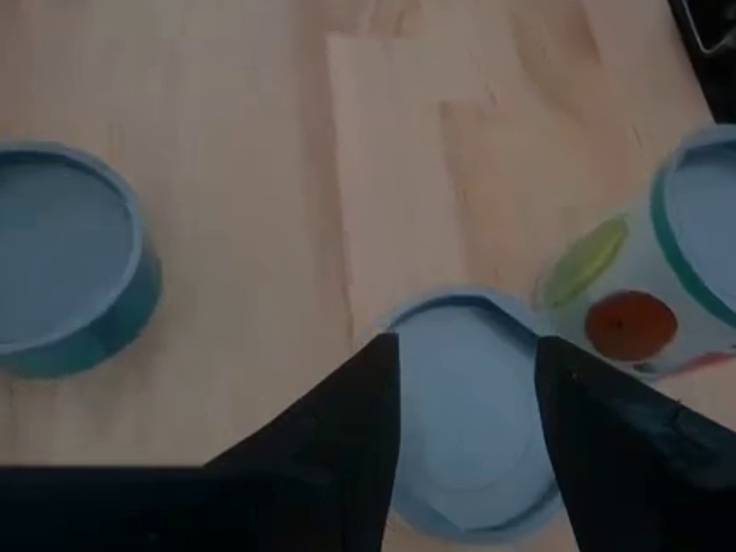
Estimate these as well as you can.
### Looking at this photo, what's the depth of the surface at (489, 45) in inches? Round it.
It's about 10in away.

### Would the surface at (704, 42) be more than 7in from the camera in this shot?
yes

### Can you tell how far the surface at (286, 386) is from the camera in inches? Round it.
The surface at (286, 386) sits about 8in away.

### From the camera's point of view, is the surface at (389, 533) or the surface at (699, 214) farther away?
The more distant is the surface at (389, 533).

### What's the 3D distance the surface at (389, 533) to the surface at (346, 322) in inches? Round it.
It comes to 3in.

